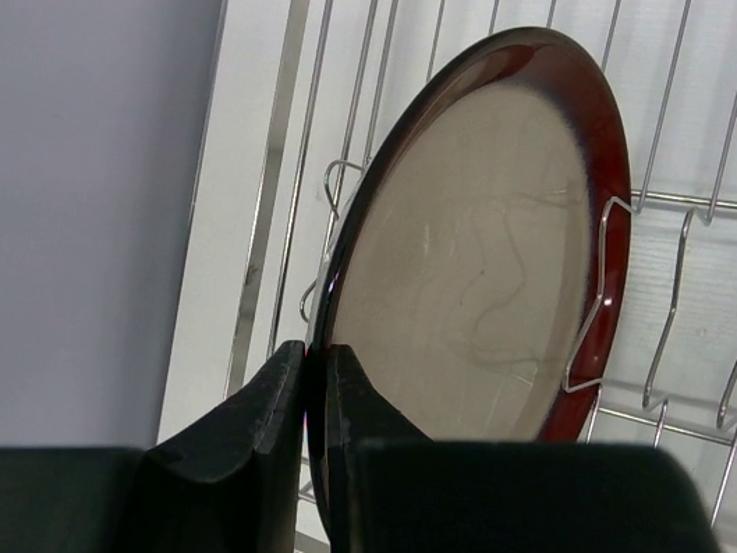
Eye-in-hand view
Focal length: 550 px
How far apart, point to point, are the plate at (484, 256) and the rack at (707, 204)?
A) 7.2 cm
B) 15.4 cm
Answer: B) 15.4 cm
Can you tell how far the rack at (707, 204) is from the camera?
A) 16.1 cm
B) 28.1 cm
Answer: B) 28.1 cm
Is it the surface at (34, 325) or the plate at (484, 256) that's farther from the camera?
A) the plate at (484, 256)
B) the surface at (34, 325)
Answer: B) the surface at (34, 325)
